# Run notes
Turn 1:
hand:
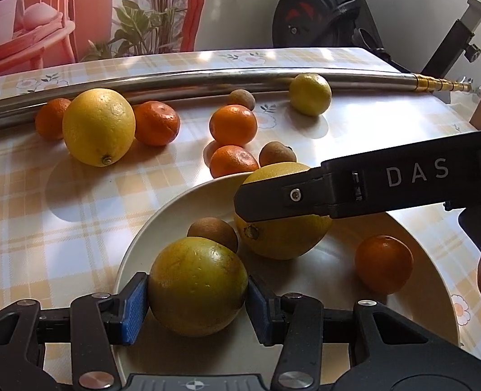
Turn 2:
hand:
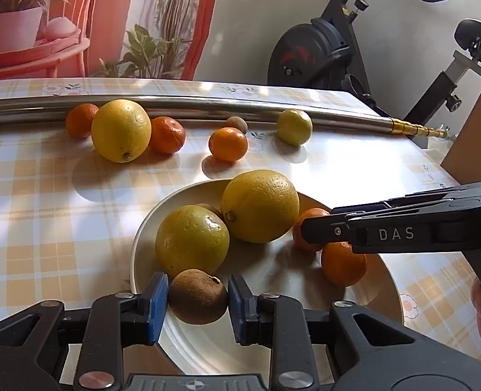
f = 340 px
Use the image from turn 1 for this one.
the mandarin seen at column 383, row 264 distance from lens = 18.4 cm.
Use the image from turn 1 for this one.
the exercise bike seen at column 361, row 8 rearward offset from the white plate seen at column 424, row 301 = 81.7 cm.
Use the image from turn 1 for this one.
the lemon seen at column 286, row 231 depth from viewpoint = 17.3 cm.
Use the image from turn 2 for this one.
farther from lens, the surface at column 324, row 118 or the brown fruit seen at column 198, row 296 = The surface at column 324, row 118.
